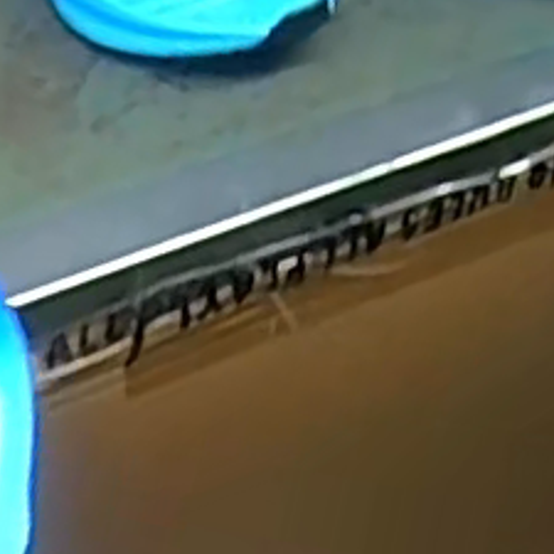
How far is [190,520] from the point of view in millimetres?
656

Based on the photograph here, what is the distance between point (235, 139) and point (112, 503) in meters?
0.19

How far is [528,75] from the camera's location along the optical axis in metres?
0.59

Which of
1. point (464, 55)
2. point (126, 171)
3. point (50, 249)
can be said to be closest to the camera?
point (50, 249)

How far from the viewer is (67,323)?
1.574 feet

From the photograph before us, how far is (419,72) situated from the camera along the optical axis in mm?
592

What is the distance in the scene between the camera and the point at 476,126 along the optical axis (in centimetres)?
56.0

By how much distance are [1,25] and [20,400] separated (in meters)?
0.26

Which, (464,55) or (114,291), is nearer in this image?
(114,291)

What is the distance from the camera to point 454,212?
0.57 m

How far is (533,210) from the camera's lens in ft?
1.96

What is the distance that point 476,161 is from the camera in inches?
22.39

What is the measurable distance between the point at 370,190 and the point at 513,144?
2.88 inches

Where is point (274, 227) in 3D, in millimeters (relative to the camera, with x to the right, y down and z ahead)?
(-1, -18, 515)

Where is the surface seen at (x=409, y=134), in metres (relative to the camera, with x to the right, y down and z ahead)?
(0.051, -0.056, 0.555)

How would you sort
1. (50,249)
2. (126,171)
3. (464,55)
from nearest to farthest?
(50,249) → (126,171) → (464,55)

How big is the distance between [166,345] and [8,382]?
0.365 feet

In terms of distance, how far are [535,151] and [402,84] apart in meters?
0.06

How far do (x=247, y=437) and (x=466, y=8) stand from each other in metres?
0.22

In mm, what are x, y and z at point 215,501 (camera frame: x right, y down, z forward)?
(-29, 106, 658)

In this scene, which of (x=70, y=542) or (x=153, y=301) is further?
(x=70, y=542)

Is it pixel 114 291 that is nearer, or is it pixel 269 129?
pixel 114 291

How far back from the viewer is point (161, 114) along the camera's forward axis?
56.3 cm
